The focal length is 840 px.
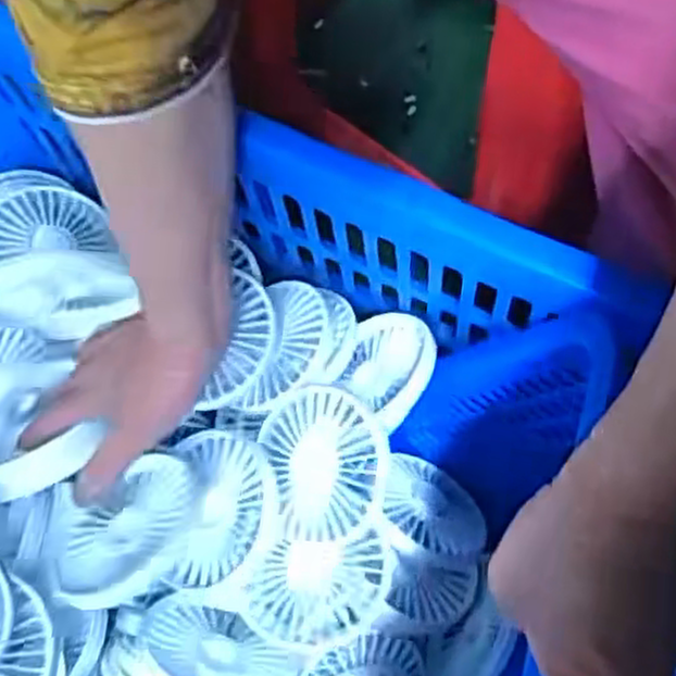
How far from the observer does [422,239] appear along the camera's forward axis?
41.9cm

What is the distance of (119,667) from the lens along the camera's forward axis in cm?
47.2

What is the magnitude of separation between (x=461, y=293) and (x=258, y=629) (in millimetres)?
216

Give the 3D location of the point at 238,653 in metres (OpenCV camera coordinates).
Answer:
(-0.052, 0.168, 0.466)

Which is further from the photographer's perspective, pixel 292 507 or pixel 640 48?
pixel 292 507

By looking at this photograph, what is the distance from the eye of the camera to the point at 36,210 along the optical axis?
1.785ft

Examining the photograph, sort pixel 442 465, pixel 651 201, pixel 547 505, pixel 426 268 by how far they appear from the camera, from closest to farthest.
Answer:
pixel 547 505 → pixel 651 201 → pixel 426 268 → pixel 442 465

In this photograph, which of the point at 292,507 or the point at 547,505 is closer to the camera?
the point at 547,505

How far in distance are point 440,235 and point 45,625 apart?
0.29m

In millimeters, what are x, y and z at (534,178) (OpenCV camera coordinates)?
(139, -113, 577)

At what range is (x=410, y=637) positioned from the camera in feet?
1.69

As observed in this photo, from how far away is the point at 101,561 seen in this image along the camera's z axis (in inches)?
17.85

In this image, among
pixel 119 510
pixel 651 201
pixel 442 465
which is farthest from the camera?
pixel 442 465

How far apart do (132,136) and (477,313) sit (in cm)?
20.5

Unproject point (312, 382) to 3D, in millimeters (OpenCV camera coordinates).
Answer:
(-14, 24, 492)

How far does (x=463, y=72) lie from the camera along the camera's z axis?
899 millimetres

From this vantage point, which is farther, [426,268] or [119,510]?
[119,510]

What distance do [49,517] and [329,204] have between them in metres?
0.24

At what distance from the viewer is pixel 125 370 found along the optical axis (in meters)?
0.47

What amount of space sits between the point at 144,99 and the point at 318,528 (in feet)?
0.80

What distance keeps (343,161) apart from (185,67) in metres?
0.10

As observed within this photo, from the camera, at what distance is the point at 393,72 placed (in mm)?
898

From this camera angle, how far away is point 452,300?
0.46 metres
